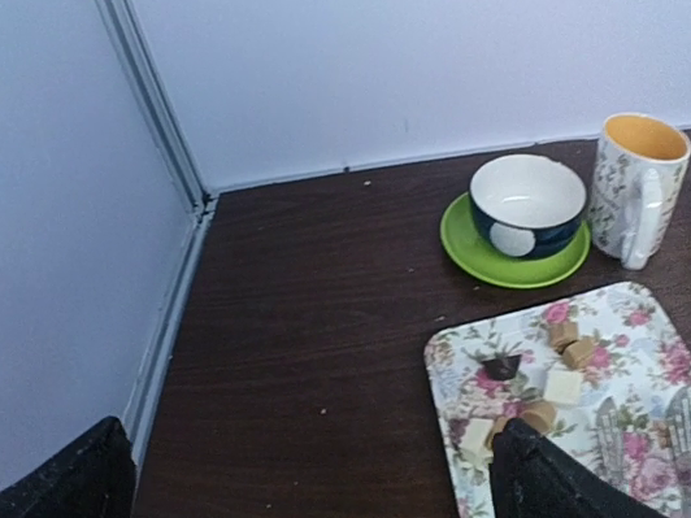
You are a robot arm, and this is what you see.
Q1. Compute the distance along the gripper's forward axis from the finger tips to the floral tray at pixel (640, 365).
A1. 13.5 cm along the approach axis.

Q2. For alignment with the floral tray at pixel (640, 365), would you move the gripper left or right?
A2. Right, I think.

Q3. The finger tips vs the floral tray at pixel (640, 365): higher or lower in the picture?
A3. The finger tips are lower in the picture.

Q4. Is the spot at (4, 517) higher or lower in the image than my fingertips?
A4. The spot at (4, 517) is lower in the image.

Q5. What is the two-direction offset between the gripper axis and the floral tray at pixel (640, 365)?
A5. You'd move 26.3 cm to the right and 12.7 cm down.

